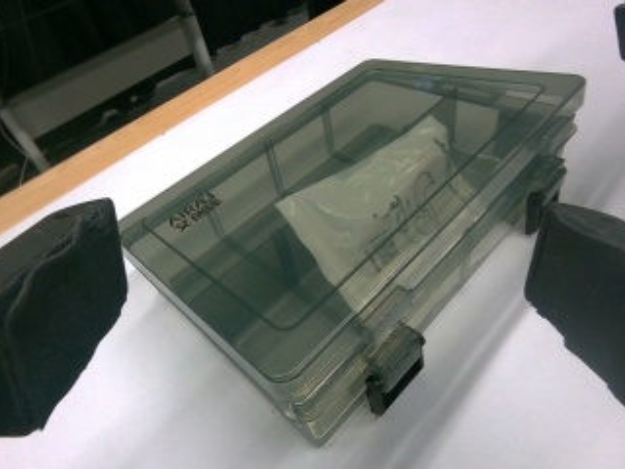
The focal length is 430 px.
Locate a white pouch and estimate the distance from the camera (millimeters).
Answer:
[387,221], 193 millimeters

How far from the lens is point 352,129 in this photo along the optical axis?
29.3 centimetres

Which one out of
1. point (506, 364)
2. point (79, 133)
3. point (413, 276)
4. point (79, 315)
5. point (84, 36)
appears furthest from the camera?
point (79, 133)

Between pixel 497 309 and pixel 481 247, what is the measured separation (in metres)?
0.028

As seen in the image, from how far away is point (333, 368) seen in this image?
130 millimetres

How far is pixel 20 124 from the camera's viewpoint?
53.56 inches

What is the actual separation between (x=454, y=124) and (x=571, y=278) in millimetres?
198

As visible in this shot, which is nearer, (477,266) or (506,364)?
(506,364)

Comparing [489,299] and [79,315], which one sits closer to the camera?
[79,315]

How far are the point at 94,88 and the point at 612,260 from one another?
1777 mm

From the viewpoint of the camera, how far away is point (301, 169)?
10.81 inches

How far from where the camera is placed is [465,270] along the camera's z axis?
0.625 feet

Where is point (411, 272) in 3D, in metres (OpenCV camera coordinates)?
(0.034, 0.013, 0.147)

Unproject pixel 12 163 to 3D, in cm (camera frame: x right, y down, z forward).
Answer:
(-122.6, -29.2, 167.1)

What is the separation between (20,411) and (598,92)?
357 millimetres

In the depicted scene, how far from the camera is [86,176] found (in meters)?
0.373

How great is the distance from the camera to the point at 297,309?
0.205 metres

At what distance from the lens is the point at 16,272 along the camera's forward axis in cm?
6.2
